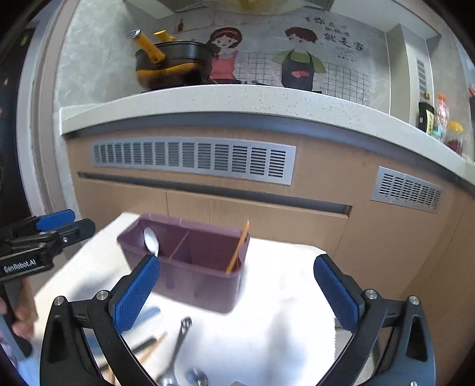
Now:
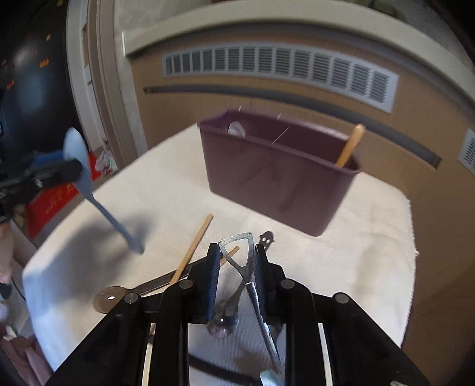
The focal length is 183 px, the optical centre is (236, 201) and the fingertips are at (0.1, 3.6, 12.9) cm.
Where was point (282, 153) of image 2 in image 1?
[178, 268]
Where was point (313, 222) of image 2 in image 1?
[221, 305]
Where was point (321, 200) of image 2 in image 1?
[222, 293]
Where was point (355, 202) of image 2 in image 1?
[266, 272]
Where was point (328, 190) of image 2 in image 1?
[225, 286]
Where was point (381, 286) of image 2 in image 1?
[290, 346]
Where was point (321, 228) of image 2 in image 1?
[229, 308]
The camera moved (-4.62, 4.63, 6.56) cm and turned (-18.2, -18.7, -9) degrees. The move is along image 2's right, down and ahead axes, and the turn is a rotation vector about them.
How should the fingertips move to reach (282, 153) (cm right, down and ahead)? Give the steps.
In image 1: (178, 268)
Lens distortion: too large to triangulate
Depth ≈ 15.7 cm
Right of the camera ≈ 4.1 cm
Down from the camera ≈ -4.3 cm
Offset = (right, down, depth) - fingertips = (4.1, -4.3, 15.7) - (0.1, 3.6, 12.9) = (4.0, -7.9, 2.8) cm
Between the fingers? no
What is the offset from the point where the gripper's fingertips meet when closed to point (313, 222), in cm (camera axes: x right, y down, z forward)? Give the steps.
In image 1: (221, 305)
Lens distortion: too large to triangulate
Depth ≈ 19.1 cm
Right of the camera ≈ 8.5 cm
Down from the camera ≈ 2.3 cm
Offset = (right, down, depth) - fingertips = (8.5, 2.3, 19.1) - (0.1, 3.6, 12.9) = (8.4, -1.3, 6.2) cm
Between the fingers? no
